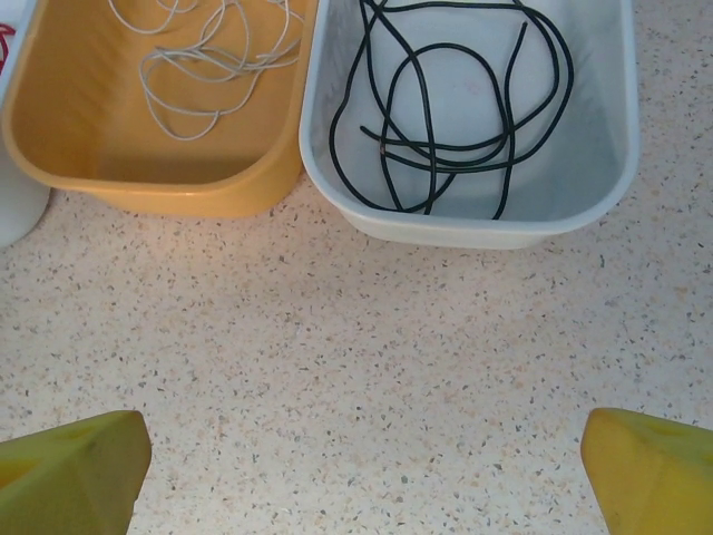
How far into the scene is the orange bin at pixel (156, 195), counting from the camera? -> I'd say 8.6 inches.
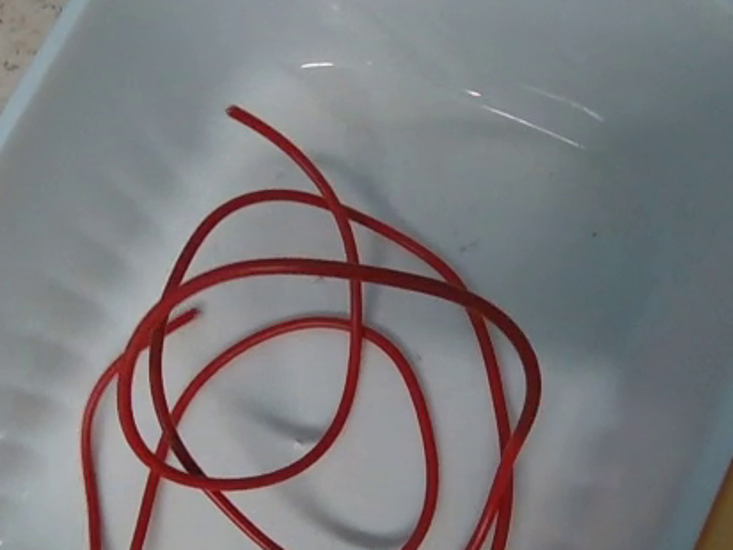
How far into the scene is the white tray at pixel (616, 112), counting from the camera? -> I'd say 7.0 inches.
